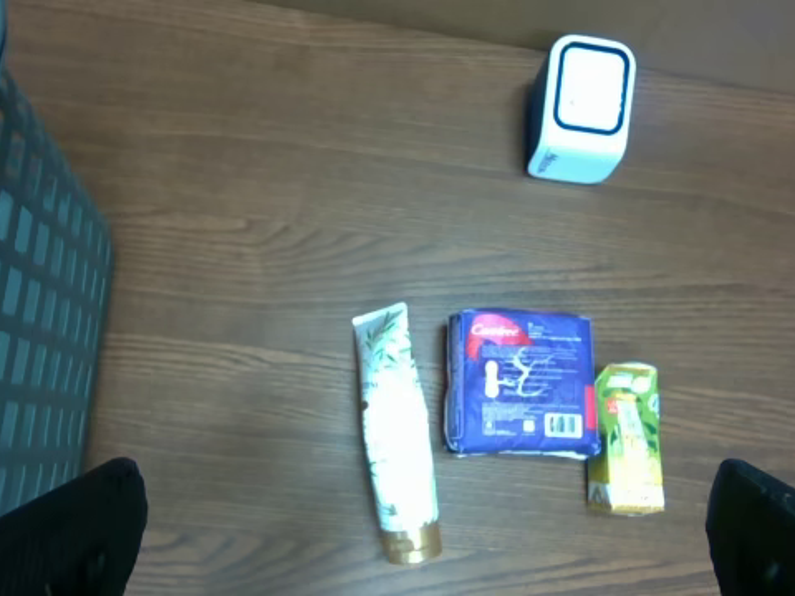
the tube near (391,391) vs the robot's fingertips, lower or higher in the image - higher
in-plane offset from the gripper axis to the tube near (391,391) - left 2.3 cm, down 19.4 cm
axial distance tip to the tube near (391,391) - 29.8 cm
